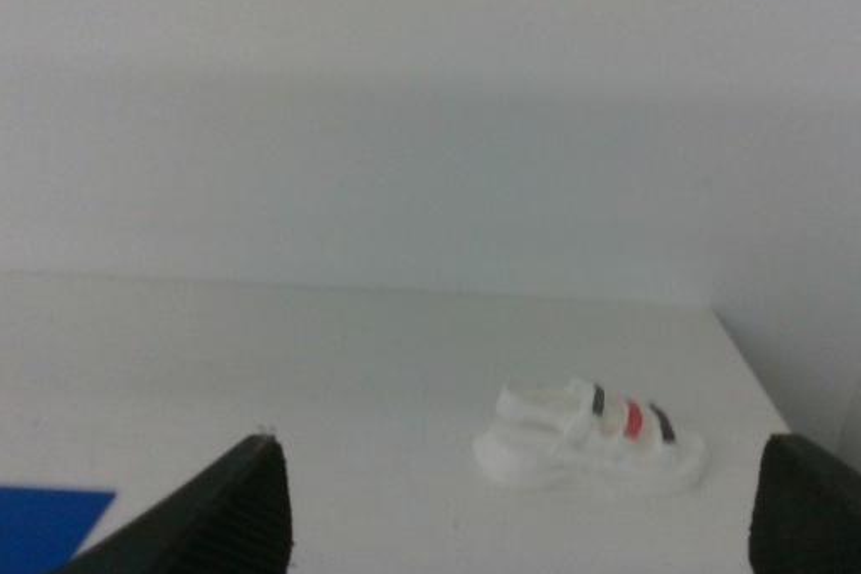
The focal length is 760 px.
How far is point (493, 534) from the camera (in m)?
0.38
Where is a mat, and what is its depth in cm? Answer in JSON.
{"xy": [19, 534], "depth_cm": 36.2}
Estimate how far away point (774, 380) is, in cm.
69.4
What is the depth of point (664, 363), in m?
0.56
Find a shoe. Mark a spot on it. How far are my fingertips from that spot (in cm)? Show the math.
Where the fingertips would meet: pixel (518, 498), depth: about 11.9 cm
Shoe: pixel (593, 439), depth: about 40.3 cm
Ahead = object depth - fingertip depth = 40.3 - 11.9 = 28.4 cm
Right of the fingertips: about 5.7 cm
Down from the fingertips: about 4.6 cm
Total distance = sqrt(ahead^2 + right^2 + down^2) = sqrt(28.4^2 + 5.7^2 + 4.6^2) = 29.3 cm
